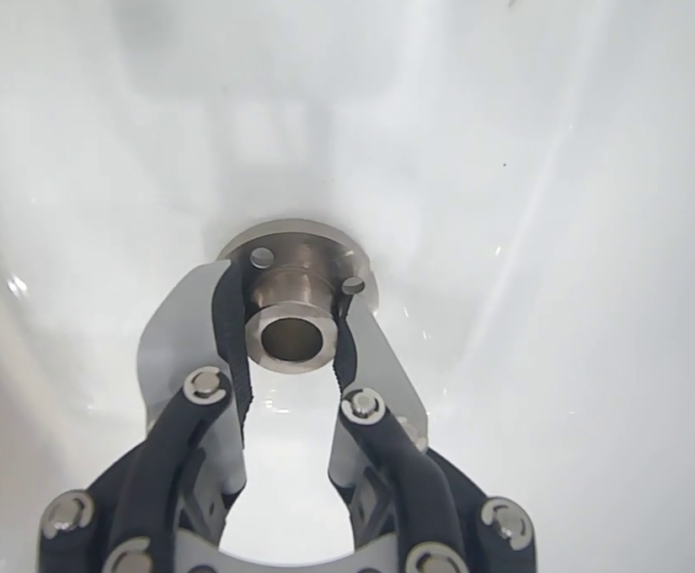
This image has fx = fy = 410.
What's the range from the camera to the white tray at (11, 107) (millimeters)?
It's roughly 93 millimeters from the lens.
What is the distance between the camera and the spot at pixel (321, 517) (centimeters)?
The depth is 25.1 centimeters.
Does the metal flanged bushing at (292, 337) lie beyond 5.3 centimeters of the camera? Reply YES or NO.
YES.
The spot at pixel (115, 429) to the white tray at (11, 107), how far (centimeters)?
Best guess: 14.3 centimeters.
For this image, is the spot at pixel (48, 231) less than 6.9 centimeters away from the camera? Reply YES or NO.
NO.
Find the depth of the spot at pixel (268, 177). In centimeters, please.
11.4 centimeters, roughly.
